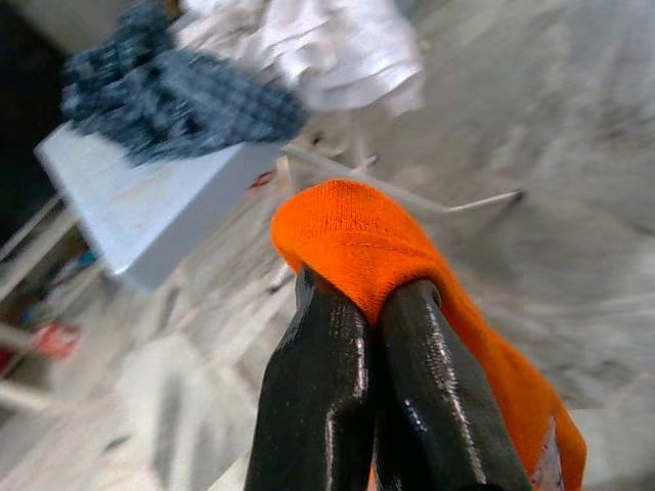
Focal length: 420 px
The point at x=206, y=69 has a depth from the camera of 0.425m.
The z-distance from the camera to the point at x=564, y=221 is 0.949m.
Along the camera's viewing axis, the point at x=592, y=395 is 0.789m out.
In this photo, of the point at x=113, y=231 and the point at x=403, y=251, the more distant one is the point at x=113, y=231.
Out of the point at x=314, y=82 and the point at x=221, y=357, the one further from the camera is the point at x=221, y=357.
